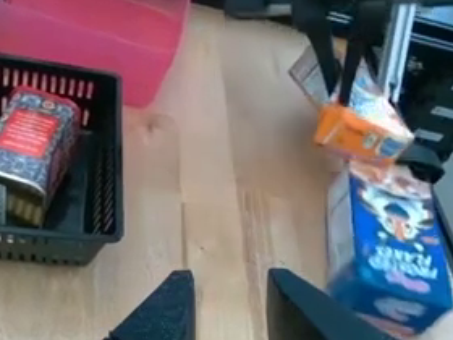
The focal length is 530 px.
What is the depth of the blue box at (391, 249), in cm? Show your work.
True size ≈ 8.0 cm
Endpoints: (330, 249), (444, 249)
Size in the image = 444 − 330 = 114 px
Depth = focal length × true size / size in the image = 530 × 8.0 / 114 = 37.2 cm
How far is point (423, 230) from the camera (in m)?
0.39
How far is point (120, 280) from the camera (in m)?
0.34
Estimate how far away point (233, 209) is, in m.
0.41
